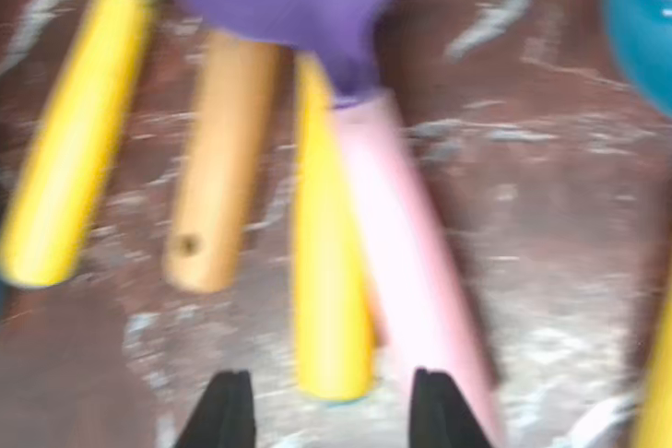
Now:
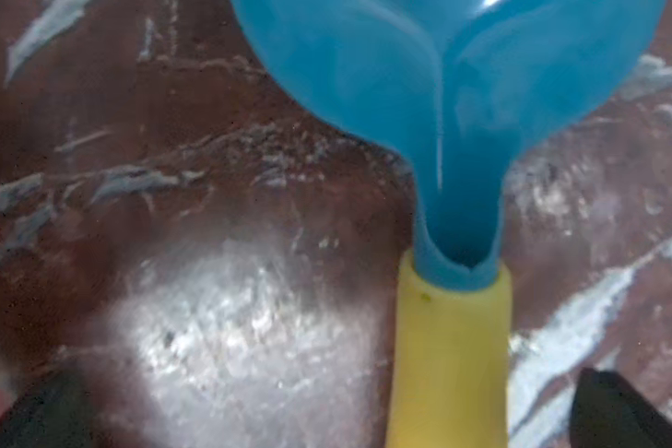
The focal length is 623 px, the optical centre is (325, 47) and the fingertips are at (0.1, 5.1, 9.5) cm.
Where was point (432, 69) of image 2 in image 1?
out of view
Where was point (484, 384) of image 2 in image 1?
out of view
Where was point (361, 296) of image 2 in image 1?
[645, 239]
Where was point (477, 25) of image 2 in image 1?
out of view
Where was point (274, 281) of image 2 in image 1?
[587, 215]
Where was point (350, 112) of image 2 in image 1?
[667, 100]
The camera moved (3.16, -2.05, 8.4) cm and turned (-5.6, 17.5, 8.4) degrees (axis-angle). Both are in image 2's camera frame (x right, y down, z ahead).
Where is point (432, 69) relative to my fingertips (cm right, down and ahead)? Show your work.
Same point in image 1: out of view, so can't triangulate
Depth ≈ 9.1 cm
Right of the camera = (x - centre x) × depth / focal length = (432 - 325) × 9.1 / 623 = 1.6 cm
Down from the camera = (y - centre y) × depth / focal length = (69 - 47) × 9.1 / 623 = 0.3 cm
Offset = (right, down, depth) - fingertips = (1.6, 0.3, 9.1) - (0.1, 5.1, 9.5) = (1.5, -4.8, -0.4) cm
Between the fingers? no
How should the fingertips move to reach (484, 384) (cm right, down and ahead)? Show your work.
Same point in image 1: out of view, so can't triangulate
Depth ≈ 9.4 cm
Right of the camera ≈ 2.4 cm
Down from the camera ≈ 4.8 cm
Offset = (right, down, depth) - fingertips = (2.4, 4.8, 9.4) - (0.1, 5.1, 9.5) = (2.3, -0.3, -0.1) cm
Between the fingers? maybe
